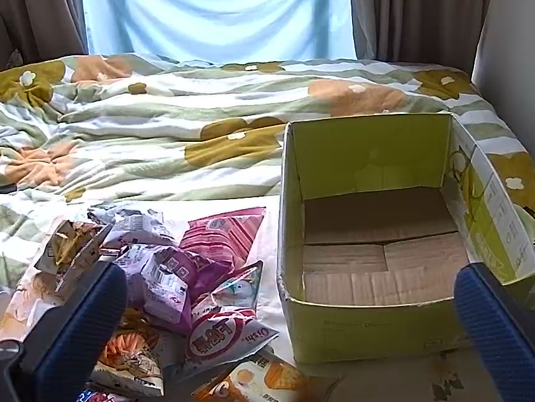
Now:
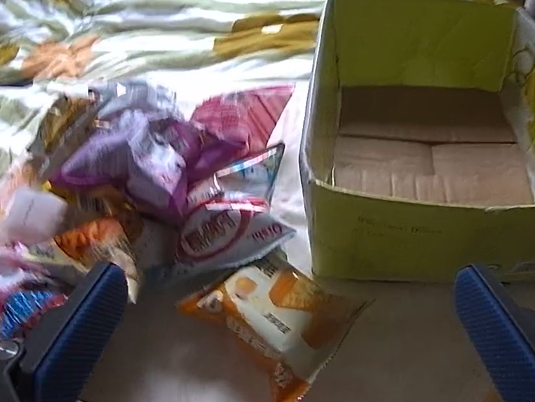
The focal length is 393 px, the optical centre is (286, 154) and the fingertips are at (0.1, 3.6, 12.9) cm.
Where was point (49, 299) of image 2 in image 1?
[92, 397]
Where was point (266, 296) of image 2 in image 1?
[262, 381]
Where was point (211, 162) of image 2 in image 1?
[206, 282]
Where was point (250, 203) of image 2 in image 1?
[241, 314]
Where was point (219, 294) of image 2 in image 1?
[225, 384]
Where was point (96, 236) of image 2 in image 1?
[125, 348]
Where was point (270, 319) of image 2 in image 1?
[267, 398]
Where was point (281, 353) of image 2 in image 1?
out of view
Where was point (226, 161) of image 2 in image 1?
[218, 280]
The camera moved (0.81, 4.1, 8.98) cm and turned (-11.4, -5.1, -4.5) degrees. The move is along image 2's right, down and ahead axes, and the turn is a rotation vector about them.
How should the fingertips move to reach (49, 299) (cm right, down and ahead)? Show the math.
Match in image 1: (92, 397)
Lens distortion: too large to triangulate
Depth ≈ 24.6 cm
Right of the camera ≈ -18.1 cm
Down from the camera ≈ 11.1 cm
Offset = (right, down, depth) - fingertips = (-18.1, 11.1, 24.6) - (0.1, 3.6, 12.9) = (-18.2, 7.5, 11.7) cm
Between the fingers? no
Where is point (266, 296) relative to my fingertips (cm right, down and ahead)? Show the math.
Match in image 1: (262, 381)
Lens distortion: too large to triangulate
Depth ≈ 25.9 cm
Right of the camera ≈ -1.4 cm
Down from the camera ≈ 9.8 cm
Offset = (right, down, depth) - fingertips = (-1.4, 9.8, 25.9) - (0.1, 3.6, 12.9) = (-1.5, 6.2, 13.0) cm
Between the fingers? no
